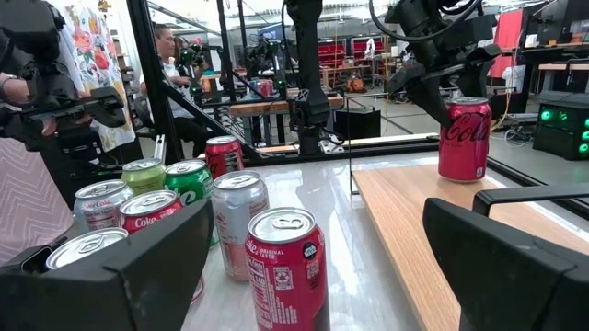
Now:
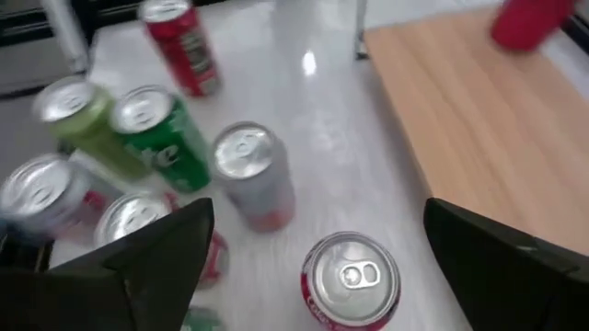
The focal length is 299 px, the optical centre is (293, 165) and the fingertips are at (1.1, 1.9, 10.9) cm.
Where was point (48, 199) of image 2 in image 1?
[104, 192]
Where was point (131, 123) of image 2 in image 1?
[174, 171]
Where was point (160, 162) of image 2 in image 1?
[181, 202]
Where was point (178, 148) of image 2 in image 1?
[195, 197]
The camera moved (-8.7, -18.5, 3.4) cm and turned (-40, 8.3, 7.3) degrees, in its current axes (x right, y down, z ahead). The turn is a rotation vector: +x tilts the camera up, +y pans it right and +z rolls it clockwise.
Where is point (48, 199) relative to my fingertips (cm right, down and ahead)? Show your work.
Same point in image 1: (104, 192)
Lens distortion: small
Corrected for the turn = (104, 192) rotated by (40, -8.3, -7.3) degrees = (-18, -15)
Parallax in y = -15 - 199 = -214 px
Pixels from centre = -15 - 165 = -180 px
Depth = (focal length × move down - pixels from centre × move ahead) / parallax = (299 × (-18.5) - (-180) × 3.4) / (-214) = (-5531.5 - (-612)) / (-214) = -4919.5 / (-214) = 23.0 cm
Right of the camera ≈ -19.1 cm
Down from the camera ≈ 2.6 cm
Offset = (right, down, depth) - fingertips = (-19.1, 2.6, 23.0) - (1.1, 1.9, 10.9) = (-20.2, 0.7, 12.1) cm
Between the fingers? no
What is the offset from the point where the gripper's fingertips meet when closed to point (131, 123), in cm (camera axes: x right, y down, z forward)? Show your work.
Same point in image 1: (174, 171)
Lens distortion: small
Corrected for the turn = (174, 171) rotated by (40, -8.3, -7.3) degrees = (63, -59)
Parallax in y = -59 - 123 = -182 px
Pixels from centre = -59 - 165 = -224 px
Depth = (focal length × move down - pixels from centre × move ahead) / parallax = (299 × (-18.5) - (-224) × 3.4) / (-182) = (-5531.5 - (-761.6)) / (-182) = -4769.9 / (-182) = 26.2 cm
Right of the camera ≈ -14.4 cm
Down from the camera ≈ -3.7 cm
Offset = (right, down, depth) - fingertips = (-14.4, -3.7, 26.2) - (1.1, 1.9, 10.9) = (-15.5, -5.6, 15.3) cm
Between the fingers? no
